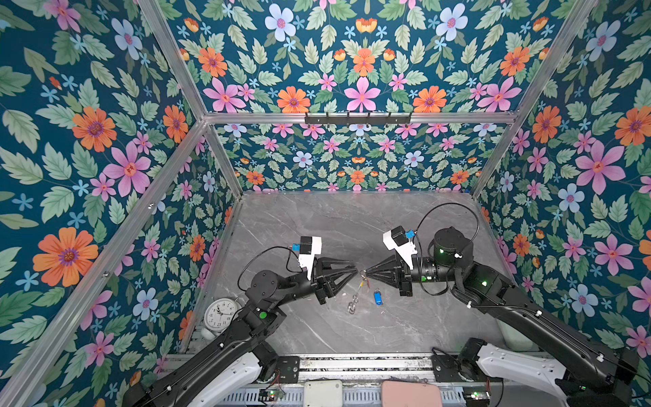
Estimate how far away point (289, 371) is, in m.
0.75
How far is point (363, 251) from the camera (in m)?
1.02
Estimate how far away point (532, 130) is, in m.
0.90
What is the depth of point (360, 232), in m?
1.09
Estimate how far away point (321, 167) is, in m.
1.16
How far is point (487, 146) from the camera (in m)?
1.07
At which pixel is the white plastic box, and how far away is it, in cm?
(314, 391), 70.5 cm
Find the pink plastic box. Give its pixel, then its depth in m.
(392, 391), 0.702 m
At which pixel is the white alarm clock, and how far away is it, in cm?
(219, 312), 82.6 cm
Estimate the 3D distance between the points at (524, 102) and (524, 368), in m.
0.86
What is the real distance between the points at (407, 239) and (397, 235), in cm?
2.7
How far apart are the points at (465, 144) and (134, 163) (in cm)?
116.6
